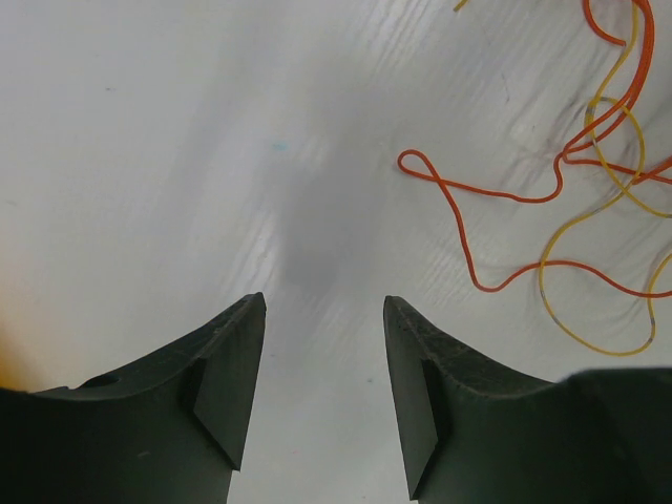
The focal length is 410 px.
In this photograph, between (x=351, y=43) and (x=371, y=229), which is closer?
(x=351, y=43)

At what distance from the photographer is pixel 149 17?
0.17 meters

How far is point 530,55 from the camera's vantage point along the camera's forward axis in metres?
0.17

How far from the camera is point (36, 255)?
0.20 meters

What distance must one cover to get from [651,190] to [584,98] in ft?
0.17

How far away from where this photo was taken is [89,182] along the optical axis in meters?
0.19

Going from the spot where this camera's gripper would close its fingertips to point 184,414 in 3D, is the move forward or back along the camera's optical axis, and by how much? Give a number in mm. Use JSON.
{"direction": "back", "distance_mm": 76}

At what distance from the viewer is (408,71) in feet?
0.56

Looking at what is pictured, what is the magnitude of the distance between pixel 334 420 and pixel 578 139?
0.18 meters

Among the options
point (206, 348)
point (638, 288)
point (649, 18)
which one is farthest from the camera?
point (638, 288)

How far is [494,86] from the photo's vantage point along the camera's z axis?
0.17 metres

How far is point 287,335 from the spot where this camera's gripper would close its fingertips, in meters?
0.06

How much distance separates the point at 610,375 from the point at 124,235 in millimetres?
202

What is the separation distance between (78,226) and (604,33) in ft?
0.80

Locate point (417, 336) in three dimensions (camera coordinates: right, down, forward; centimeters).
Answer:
(1.9, 1.9, 10.0)

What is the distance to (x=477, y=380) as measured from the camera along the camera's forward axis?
0.07 metres

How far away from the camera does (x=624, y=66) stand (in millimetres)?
168

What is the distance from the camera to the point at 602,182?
181mm

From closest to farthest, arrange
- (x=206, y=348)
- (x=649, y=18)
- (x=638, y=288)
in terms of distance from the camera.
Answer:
(x=206, y=348) < (x=649, y=18) < (x=638, y=288)

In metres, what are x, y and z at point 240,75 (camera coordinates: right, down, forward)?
(-0.041, -0.077, 0.172)

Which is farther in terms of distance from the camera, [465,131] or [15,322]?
[15,322]

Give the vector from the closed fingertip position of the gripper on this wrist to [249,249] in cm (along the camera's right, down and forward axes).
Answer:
(-3.6, -2.0, 4.4)

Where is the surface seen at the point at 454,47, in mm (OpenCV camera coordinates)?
(47, -86, 167)

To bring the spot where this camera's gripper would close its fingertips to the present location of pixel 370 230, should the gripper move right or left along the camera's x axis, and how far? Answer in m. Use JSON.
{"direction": "right", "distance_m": 0.020}

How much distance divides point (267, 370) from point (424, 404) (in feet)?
0.48

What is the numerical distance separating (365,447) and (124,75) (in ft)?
0.71

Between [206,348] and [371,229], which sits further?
[371,229]
